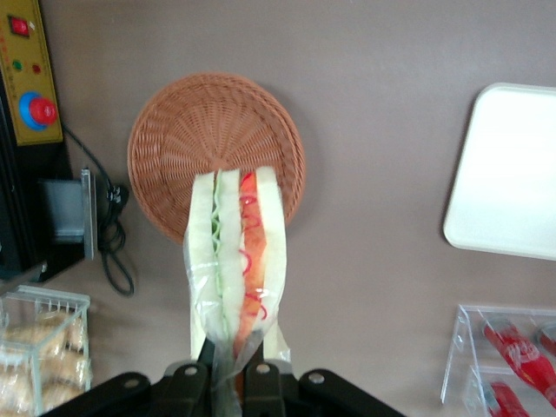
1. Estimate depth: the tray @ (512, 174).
Close to 54.4 centimetres.
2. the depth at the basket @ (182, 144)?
Around 57.1 centimetres.
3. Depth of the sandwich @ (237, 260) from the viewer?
15.8 centimetres from the camera.
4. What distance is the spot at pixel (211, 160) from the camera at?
I'd estimate 57.1 centimetres.
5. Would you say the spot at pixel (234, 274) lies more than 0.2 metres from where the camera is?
no
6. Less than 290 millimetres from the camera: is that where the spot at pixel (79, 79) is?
no
